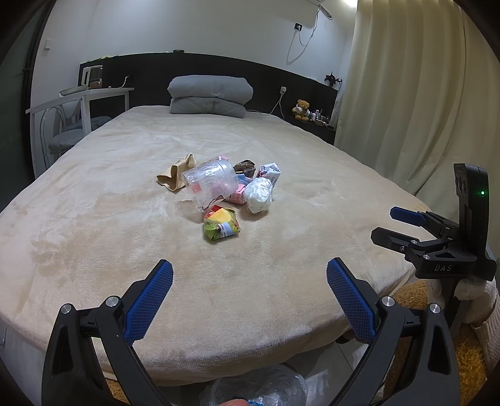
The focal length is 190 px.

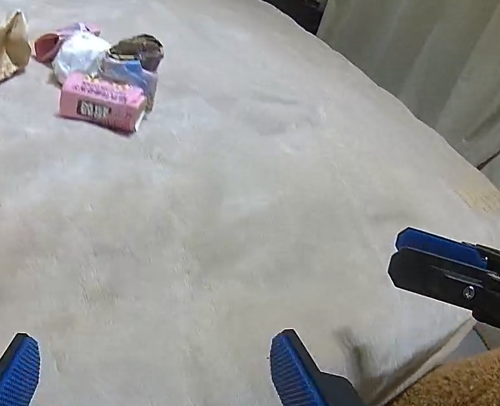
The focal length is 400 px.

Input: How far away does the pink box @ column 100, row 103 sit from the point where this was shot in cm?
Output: 28.1 cm
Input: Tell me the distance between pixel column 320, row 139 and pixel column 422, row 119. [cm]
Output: 131.3 cm
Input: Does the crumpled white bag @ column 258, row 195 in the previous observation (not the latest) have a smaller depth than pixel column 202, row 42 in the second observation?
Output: Yes
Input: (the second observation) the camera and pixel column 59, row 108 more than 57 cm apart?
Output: No
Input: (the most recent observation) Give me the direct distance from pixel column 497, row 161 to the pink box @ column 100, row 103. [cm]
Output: 129.0 cm
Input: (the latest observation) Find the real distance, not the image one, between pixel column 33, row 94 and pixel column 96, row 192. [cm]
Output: 13.1 cm
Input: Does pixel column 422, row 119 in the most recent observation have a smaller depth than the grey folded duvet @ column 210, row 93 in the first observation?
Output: No
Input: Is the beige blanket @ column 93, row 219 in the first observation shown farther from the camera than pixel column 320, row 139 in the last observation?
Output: No
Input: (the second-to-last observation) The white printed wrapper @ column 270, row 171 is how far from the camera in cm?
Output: 35.0 cm
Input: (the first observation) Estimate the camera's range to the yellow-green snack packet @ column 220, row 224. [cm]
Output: 25.7 cm
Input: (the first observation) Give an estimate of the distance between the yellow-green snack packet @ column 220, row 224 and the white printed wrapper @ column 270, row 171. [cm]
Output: 15.1 cm
